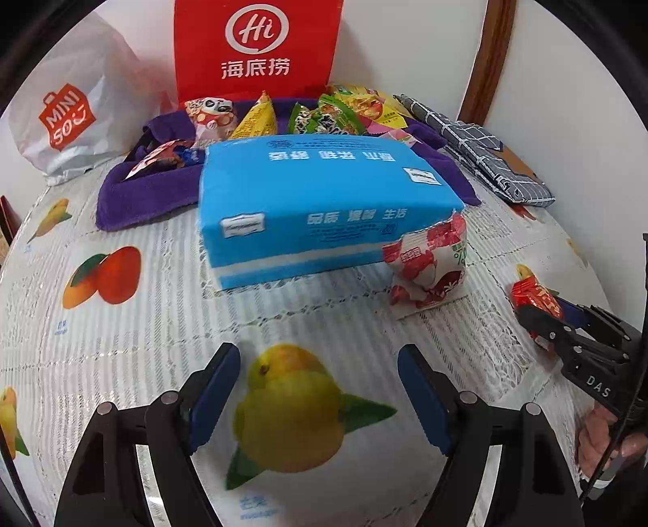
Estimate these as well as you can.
farther from camera (the purple towel at x=134, y=194 vs the blue tissue pack at x=319, y=202):
the purple towel
the red-and-white snack packet at x=429, y=264 camera depth:
12.6 cm
est. distance the purple towel at x=134, y=194 to the red-and-white snack packet at x=429, y=264:
20.7 cm
line length the blue tissue pack at x=319, y=202 to point x=347, y=364:
8.1 cm
point-to-point distance point x=409, y=276–point x=418, y=93:
57.5 cm
sensor-to-point x=418, y=93 distance:
43.6 cm
depth difference (point x=199, y=169 farther than point x=244, y=176):
4.4 cm
